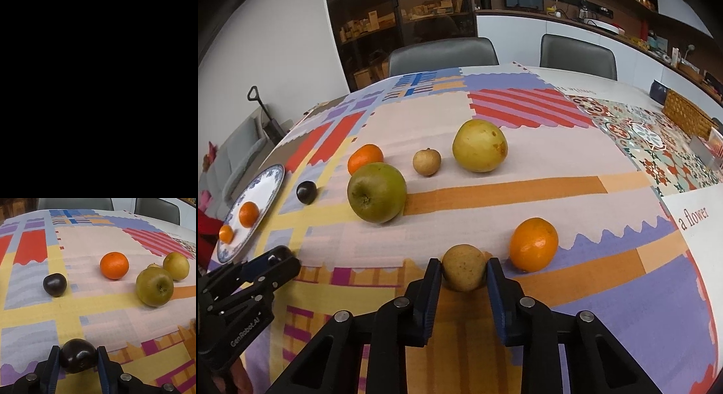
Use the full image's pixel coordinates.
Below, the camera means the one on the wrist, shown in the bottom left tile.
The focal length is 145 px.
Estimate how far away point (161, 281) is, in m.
0.139
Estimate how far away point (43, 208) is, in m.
0.507
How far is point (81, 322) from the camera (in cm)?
15.0
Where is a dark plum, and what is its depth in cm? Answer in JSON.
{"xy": [78, 359], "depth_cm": 10.1}
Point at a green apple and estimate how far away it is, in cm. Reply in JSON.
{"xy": [154, 290], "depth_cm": 14.1}
